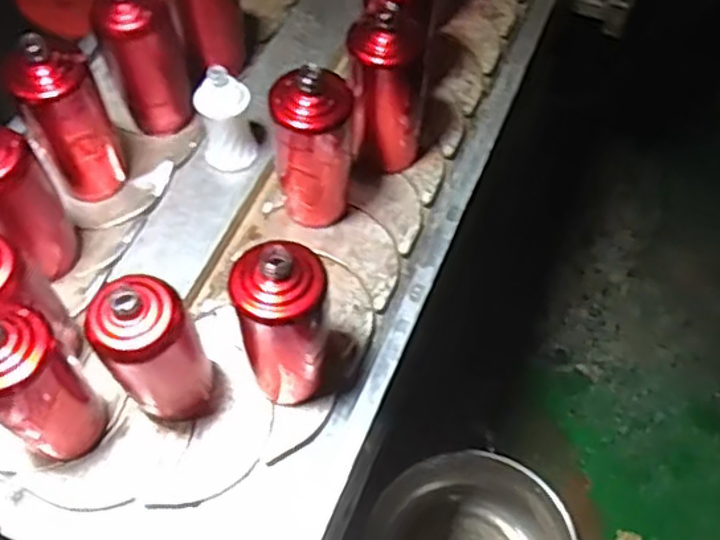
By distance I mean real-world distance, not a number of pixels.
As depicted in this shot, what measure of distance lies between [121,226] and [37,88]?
0.573ft

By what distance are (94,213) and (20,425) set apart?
0.286 m

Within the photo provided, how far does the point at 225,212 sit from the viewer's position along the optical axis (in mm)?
899

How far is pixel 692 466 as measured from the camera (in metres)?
1.438

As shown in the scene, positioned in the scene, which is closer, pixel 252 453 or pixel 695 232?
pixel 252 453

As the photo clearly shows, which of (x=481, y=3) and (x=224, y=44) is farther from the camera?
(x=481, y=3)

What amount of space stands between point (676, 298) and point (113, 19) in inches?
51.84

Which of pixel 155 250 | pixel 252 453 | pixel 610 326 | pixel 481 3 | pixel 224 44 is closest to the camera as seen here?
pixel 252 453

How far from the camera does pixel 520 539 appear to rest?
1285 mm

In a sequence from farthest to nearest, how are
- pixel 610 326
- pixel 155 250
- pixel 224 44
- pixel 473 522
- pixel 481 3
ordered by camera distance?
pixel 610 326 > pixel 473 522 > pixel 481 3 > pixel 224 44 > pixel 155 250

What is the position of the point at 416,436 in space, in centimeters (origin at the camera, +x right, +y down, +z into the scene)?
(12.2, 36.1, 169.7)

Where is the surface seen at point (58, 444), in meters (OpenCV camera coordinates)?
(-0.295, 0.171, 0.778)

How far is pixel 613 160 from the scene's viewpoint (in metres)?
1.720

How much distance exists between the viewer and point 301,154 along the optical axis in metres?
0.834

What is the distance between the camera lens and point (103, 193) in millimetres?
926

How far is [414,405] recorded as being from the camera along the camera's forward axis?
5.451 feet

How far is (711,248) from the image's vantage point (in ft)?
5.540

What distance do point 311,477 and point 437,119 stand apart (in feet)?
1.529

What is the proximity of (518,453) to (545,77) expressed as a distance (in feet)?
2.354

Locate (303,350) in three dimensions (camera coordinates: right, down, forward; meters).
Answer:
(-0.054, 0.077, 0.756)

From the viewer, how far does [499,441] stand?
154.6 cm

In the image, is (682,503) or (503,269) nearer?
(682,503)

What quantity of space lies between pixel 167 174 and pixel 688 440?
1080mm
